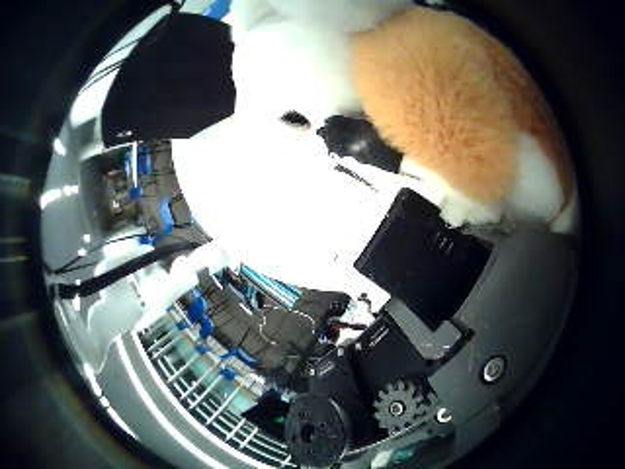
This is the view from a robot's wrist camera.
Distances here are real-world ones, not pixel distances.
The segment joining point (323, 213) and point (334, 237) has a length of 1.7 inches.
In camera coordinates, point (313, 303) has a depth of 53.4 inches.
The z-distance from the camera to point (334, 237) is 9.5 inches.
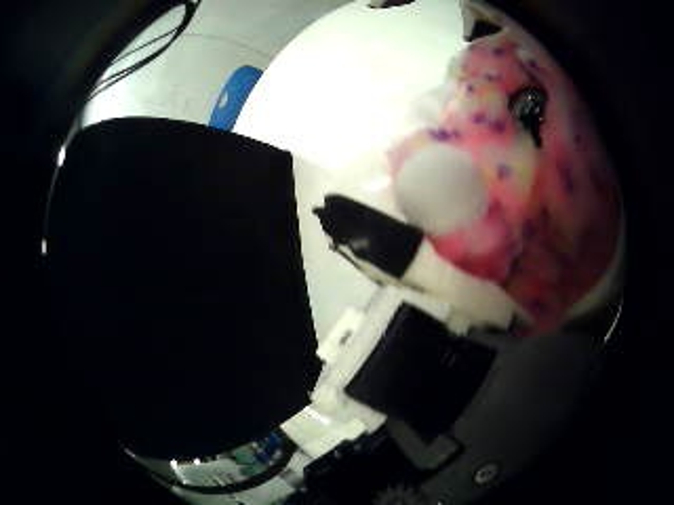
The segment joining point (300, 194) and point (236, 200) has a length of 2.2 inches.
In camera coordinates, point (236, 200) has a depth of 4.1 inches.
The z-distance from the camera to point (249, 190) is 4.4 inches.
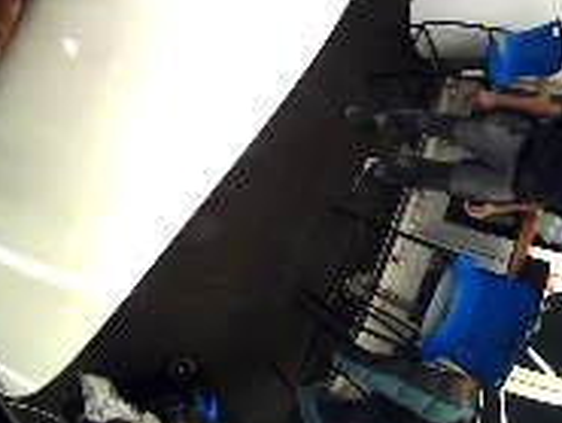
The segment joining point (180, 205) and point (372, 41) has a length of 62.0 inches.
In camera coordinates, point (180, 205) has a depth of 6.0 inches.
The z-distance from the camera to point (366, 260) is 67.0 inches.
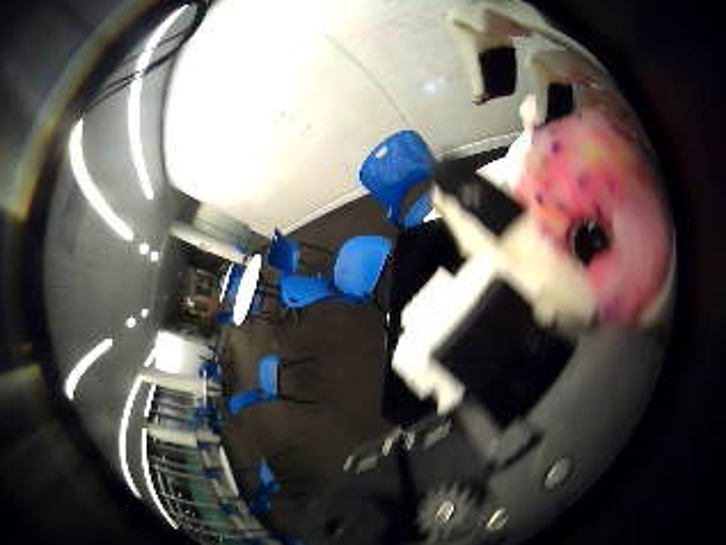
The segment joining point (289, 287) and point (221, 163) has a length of 97.3 inches.
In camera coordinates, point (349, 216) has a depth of 100.6 inches.
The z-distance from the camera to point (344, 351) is 67.9 inches.
